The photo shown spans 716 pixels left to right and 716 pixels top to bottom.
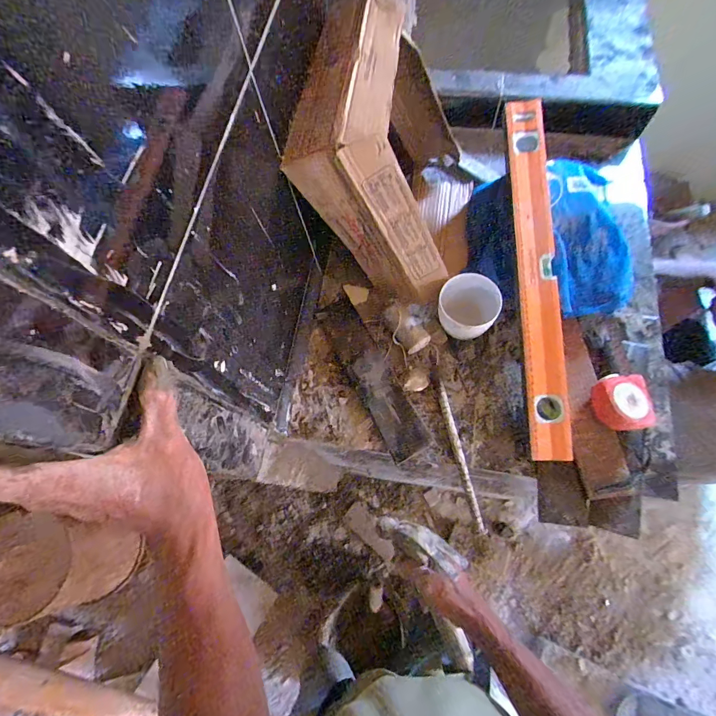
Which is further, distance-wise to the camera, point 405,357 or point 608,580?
point 608,580

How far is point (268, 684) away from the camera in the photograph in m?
1.130

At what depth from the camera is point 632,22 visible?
788 millimetres

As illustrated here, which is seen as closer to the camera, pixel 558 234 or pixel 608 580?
pixel 558 234

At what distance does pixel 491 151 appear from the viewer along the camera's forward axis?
2.648 ft

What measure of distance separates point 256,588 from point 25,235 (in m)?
1.299

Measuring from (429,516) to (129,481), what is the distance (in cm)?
116.8

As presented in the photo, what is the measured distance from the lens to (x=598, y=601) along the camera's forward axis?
3.885 feet

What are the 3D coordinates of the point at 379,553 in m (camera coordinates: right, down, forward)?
(0.070, 0.647, 1.249)

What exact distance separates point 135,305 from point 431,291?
0.469 m

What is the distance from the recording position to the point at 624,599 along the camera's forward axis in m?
1.192

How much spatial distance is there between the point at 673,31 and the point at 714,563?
1.486 meters

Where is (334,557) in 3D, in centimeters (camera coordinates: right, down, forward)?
(-7.8, 66.2, 124.9)

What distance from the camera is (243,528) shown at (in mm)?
1304

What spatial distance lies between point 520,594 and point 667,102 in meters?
1.314

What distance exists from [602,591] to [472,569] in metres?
0.415

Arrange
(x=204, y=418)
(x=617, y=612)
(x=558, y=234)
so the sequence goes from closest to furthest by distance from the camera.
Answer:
(x=204, y=418)
(x=558, y=234)
(x=617, y=612)

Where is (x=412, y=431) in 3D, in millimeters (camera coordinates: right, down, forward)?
(87, 117, 602)

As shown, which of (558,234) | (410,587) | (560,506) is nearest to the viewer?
(560,506)

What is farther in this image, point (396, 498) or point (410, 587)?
point (396, 498)

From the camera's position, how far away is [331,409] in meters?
0.622

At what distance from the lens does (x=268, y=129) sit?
1.393 feet

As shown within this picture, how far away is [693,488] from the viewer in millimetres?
1176
